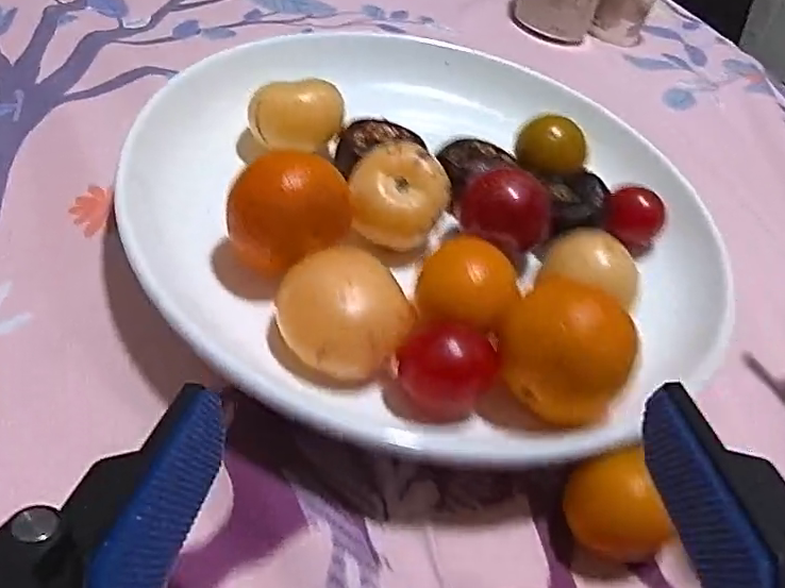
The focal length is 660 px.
Q: Rotate this image 180 degrees: would the red tomato at column 443, row 367 then appear higher than the dark fruit at column 361, row 136?
(1) yes
(2) no
A: 1
Q: Which statement about distance from the camera is true: the dark fruit at column 361, row 136 is nearer or the red tomato at column 443, row 367 is nearer?
(1) the dark fruit is nearer
(2) the red tomato is nearer
A: 2
Q: Pushing the white oval plate at column 177, row 170 from its left side in the image, would it travel toward the edge or the middle of the photo?
(1) the edge
(2) the middle
A: 2
Q: If a crop mistakenly cut the part of the white oval plate at column 177, row 170 out of the photo, which half was removed, left or right?
(1) right
(2) left
A: 2
